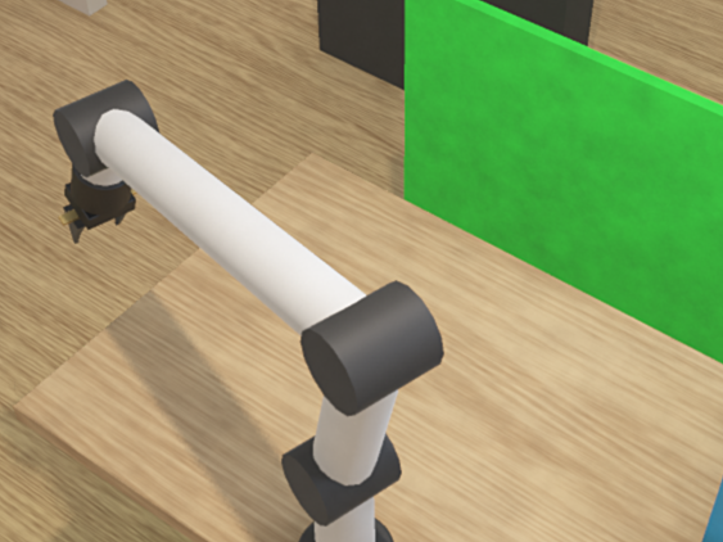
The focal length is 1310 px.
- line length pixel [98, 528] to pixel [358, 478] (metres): 1.21
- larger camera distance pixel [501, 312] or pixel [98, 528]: pixel [98, 528]
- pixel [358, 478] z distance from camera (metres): 1.25
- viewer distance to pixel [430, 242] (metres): 1.77
